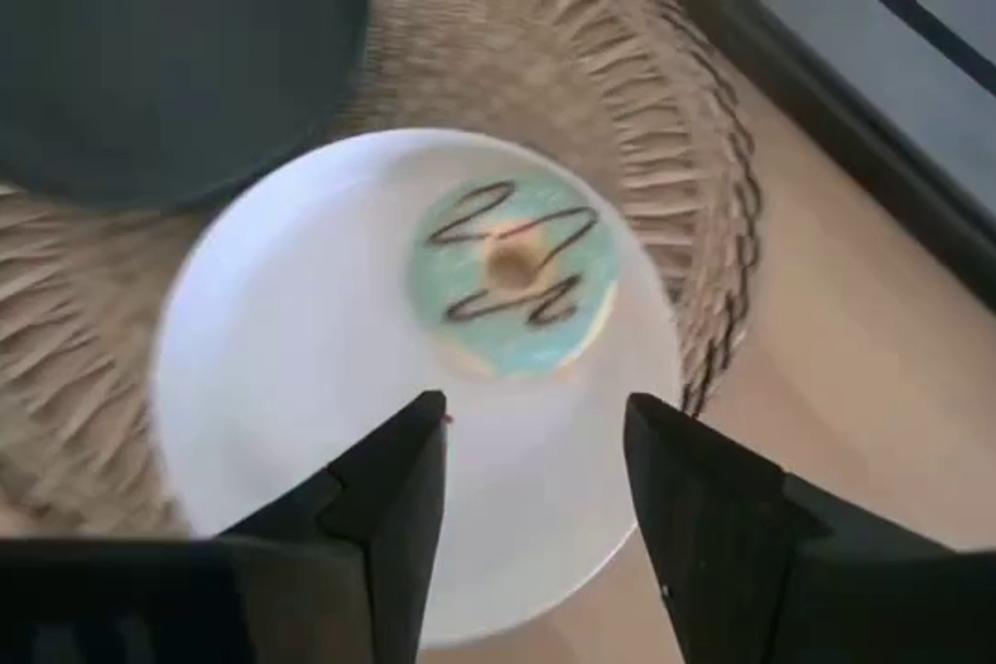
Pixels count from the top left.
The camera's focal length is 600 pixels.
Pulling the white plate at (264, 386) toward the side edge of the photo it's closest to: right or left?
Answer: Left
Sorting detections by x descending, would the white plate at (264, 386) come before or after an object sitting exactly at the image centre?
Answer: After
